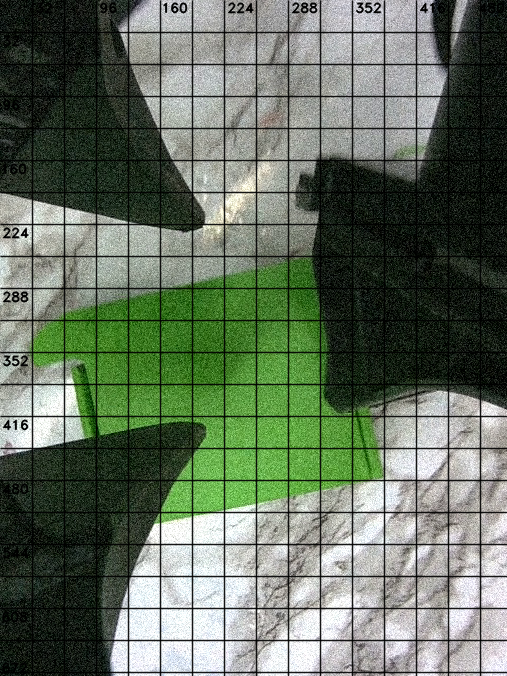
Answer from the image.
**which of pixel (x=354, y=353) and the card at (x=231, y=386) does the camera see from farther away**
card at (x=231, y=386)

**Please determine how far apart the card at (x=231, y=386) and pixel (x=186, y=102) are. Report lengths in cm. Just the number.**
14.7

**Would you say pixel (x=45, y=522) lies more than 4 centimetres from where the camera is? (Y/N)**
Y

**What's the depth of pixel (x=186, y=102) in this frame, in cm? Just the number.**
21.2

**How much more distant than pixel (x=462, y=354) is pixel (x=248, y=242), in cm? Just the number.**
11.2

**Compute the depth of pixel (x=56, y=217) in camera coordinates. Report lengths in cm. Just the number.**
21.6

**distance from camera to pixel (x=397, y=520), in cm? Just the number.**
20.9

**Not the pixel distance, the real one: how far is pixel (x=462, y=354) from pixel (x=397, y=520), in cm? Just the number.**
14.2

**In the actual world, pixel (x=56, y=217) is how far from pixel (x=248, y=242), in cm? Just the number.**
10.2

